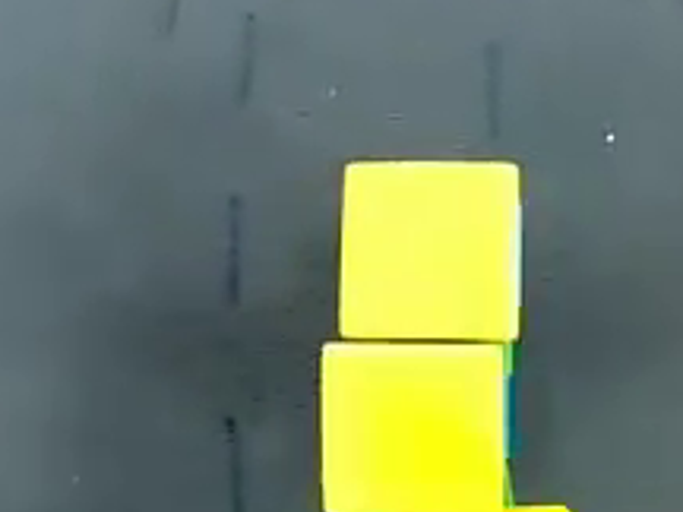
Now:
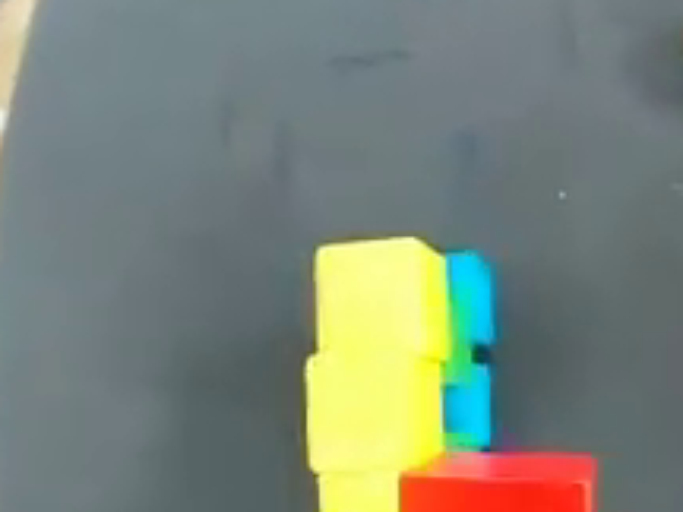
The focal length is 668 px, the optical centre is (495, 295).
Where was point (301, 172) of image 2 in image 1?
[271, 76]
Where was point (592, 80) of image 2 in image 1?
[648, 7]
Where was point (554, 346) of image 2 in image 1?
[593, 320]
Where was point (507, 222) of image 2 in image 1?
[540, 162]
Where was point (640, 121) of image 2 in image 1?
out of view
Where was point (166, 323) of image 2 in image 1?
[74, 263]
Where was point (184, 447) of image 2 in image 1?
[94, 428]
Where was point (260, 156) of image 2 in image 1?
[217, 52]
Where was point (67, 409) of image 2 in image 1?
out of view
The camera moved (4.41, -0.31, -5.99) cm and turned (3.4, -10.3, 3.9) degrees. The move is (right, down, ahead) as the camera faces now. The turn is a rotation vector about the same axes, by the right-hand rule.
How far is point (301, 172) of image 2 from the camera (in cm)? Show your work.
In image 1: (271, 76)
Lens distortion: too large to triangulate
Depth ≈ 28.3 cm
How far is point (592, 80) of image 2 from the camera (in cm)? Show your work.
In image 1: (648, 7)
Lens distortion: too large to triangulate
Depth ≈ 26.7 cm
